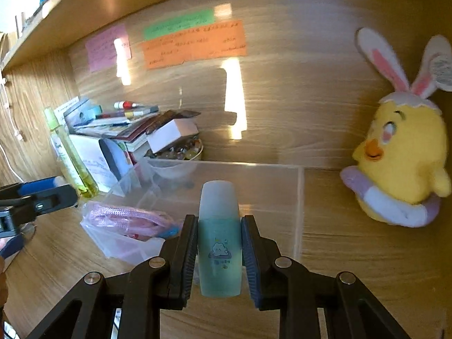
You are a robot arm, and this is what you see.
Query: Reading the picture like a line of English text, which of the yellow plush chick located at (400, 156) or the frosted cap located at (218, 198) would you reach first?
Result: the frosted cap
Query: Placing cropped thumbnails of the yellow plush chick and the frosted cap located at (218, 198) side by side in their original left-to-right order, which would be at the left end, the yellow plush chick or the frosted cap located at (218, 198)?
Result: the frosted cap
